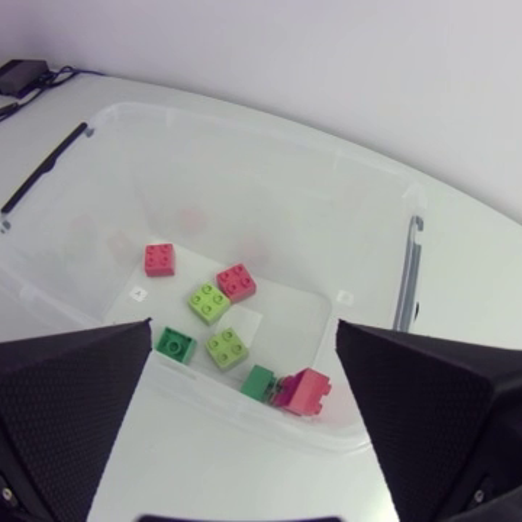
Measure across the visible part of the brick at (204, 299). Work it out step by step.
Real size ≈ 3.8 cm
Edges: (195, 290), (221, 315)
Size in pixels = √((221 - 195)² + (315 - 290)²) = 36 px
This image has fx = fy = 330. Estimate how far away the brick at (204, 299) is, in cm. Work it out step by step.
Distance = focal length × real size / size in pixels = 330 × 3.8 / 36 = 34.8 cm
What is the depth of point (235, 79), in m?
0.533
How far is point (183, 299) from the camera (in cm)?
35.5
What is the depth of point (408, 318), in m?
0.174
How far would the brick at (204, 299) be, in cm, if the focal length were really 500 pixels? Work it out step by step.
Distance = focal length × real size / size in pixels = 500 × 3.8 / 36 = 52.8 cm
